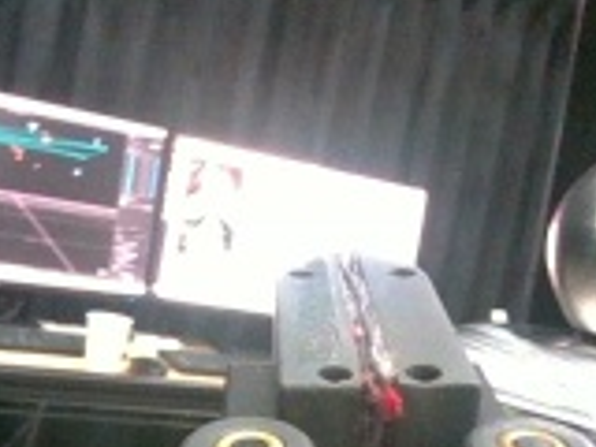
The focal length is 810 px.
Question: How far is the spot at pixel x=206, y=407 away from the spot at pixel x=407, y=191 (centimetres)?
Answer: roughly 86.5 centimetres

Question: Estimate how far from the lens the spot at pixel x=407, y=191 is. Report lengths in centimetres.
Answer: roughly 185.4 centimetres

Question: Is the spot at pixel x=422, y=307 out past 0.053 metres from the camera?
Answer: yes

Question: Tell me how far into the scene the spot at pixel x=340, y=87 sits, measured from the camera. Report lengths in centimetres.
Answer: roughly 229.9 centimetres

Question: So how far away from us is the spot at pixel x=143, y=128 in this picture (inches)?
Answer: roughly 64.0 inches

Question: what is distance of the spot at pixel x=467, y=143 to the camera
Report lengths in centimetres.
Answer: roughly 250.9 centimetres

